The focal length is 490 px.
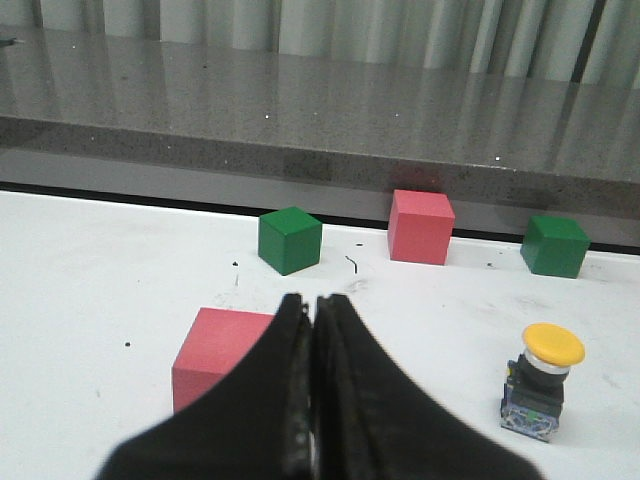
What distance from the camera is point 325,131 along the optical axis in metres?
0.630

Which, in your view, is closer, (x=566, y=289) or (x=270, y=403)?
(x=270, y=403)

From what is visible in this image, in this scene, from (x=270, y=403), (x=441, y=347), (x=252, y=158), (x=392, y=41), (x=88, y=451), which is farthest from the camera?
(x=392, y=41)

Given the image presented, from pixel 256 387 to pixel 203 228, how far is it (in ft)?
1.672

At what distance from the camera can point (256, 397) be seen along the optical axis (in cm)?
7.1

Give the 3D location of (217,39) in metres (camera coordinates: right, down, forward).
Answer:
(-0.241, -0.416, 1.151)

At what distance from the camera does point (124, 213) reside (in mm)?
583

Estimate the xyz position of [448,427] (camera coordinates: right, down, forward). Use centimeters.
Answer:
(1.7, 2.8, 6.5)

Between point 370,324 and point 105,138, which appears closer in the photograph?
point 370,324

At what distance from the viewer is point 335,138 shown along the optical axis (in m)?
0.604

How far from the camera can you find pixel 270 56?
1089 millimetres

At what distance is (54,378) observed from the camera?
1.163ft

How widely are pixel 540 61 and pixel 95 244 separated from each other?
3.413ft

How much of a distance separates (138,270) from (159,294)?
0.156 ft

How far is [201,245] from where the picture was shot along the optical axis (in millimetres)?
534

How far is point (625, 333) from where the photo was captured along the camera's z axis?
18.06 inches

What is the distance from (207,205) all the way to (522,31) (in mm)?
854

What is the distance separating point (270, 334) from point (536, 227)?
509mm

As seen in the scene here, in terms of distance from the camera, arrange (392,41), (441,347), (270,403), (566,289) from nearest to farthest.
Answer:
(270,403) < (441,347) < (566,289) < (392,41)

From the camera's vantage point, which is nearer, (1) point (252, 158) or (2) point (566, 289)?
(2) point (566, 289)

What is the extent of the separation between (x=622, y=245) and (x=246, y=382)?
64.2 cm

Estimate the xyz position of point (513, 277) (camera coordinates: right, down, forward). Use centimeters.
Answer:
(20.7, 6.4, 52.9)

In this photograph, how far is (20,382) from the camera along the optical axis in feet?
1.143
